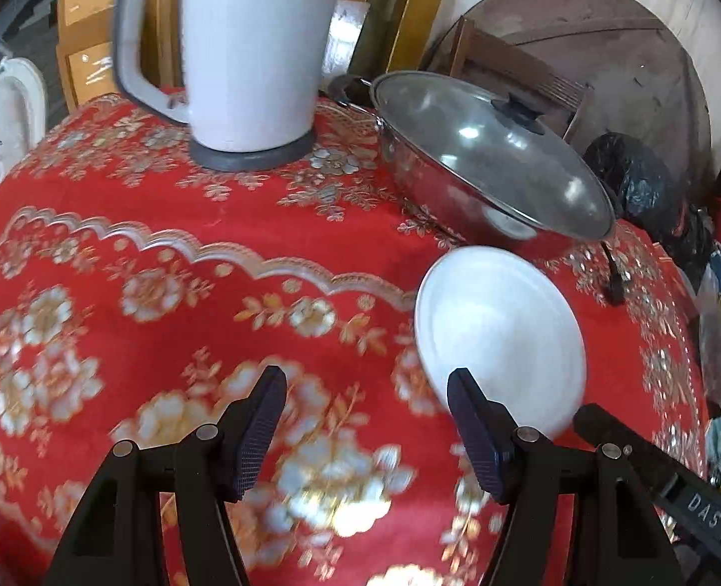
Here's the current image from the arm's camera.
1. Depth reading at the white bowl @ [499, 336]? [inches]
approximately 8.0 in
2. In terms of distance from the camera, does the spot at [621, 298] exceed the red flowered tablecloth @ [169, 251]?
yes
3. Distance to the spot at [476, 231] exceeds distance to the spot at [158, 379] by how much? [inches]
approximately 2.9 in
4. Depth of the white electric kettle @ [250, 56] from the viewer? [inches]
approximately 6.9 in
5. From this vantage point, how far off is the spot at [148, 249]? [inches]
approximately 7.7 in
